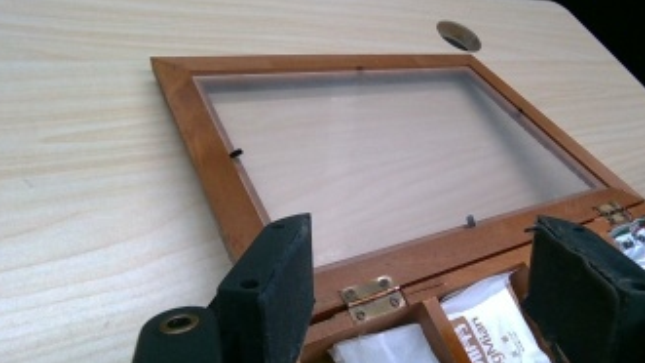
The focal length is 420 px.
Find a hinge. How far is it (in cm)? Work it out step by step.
Location: (373, 299)
Edge pixels: (367, 282), (378, 315)
Apparent span = sqrt((378 - 367)^2 + (315 - 282)^2) = 35 px
Real span: about 1.4 cm
Distance = focal length * real span / apparent span = 420 * 1.4 / 35 = 16.8 cm
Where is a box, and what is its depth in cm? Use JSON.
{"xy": [392, 143], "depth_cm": 30.0}
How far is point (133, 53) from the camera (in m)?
0.26
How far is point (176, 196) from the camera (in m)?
0.22
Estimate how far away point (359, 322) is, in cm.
16.1
